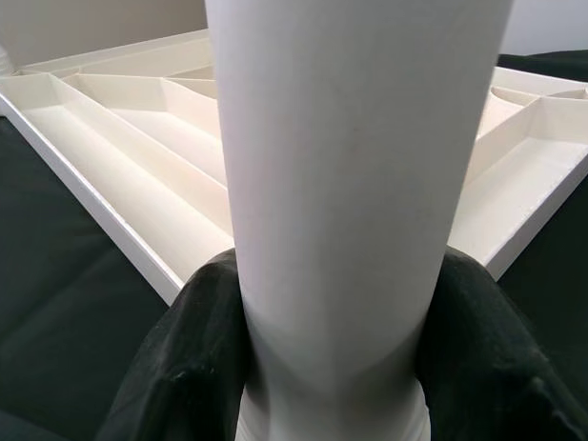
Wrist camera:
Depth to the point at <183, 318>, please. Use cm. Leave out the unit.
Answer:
6.2
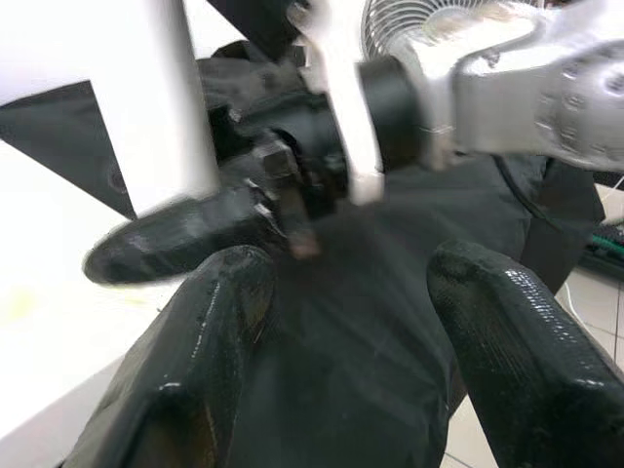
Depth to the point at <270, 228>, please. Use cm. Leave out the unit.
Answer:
13.7
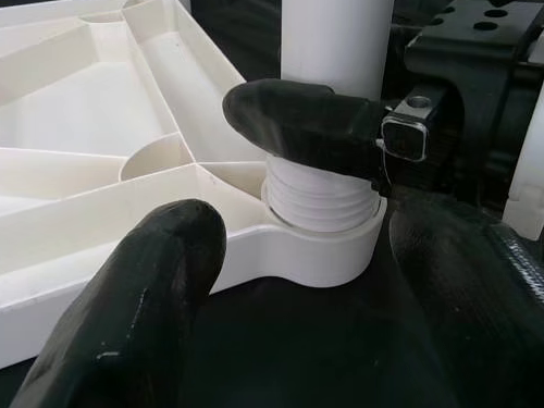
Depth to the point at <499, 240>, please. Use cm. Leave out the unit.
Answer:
6.4
